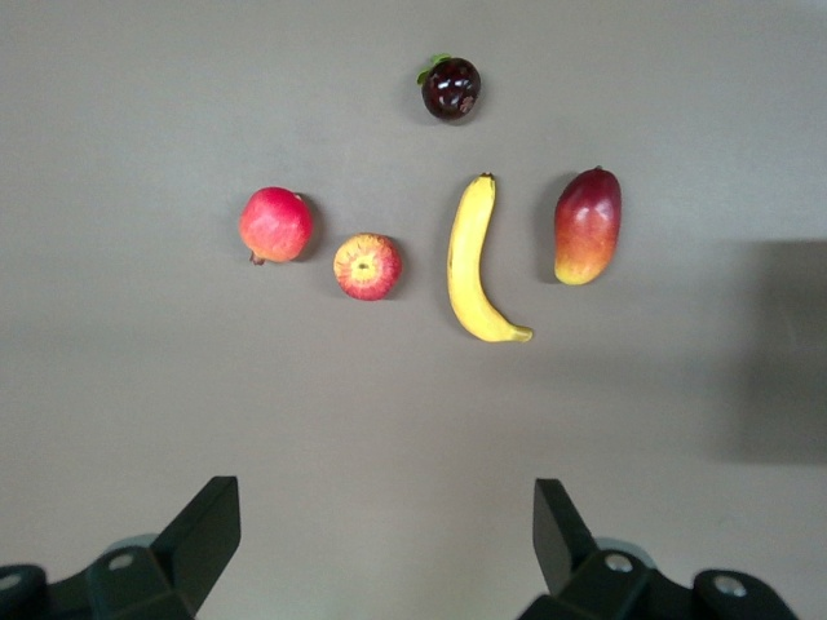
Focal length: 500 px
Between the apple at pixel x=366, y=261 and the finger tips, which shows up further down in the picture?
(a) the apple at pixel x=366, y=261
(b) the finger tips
(b)
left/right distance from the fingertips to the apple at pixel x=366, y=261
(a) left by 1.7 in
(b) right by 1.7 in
(a)
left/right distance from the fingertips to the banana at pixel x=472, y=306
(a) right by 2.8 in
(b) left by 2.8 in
(a)
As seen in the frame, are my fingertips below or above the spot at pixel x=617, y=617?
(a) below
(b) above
(b)
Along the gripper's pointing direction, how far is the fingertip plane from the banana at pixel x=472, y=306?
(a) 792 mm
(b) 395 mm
(b)
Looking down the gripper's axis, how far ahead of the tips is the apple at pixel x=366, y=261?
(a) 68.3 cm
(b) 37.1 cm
(b)
